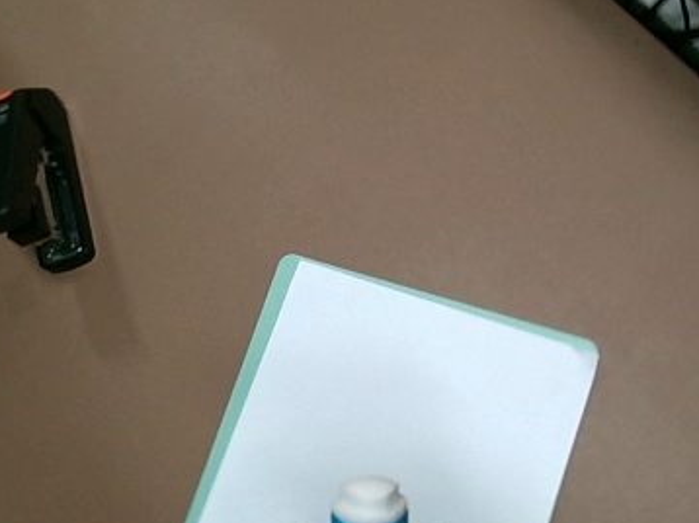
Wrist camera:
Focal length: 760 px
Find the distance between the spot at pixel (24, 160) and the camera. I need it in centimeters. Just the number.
52.5
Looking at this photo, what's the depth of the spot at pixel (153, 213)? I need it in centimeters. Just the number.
56.3
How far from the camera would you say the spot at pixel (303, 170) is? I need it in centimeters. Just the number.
54.4
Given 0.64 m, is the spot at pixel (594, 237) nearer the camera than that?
Yes.
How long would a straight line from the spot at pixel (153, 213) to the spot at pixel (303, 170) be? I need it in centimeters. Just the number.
11.4
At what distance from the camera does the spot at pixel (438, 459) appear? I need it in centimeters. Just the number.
46.6
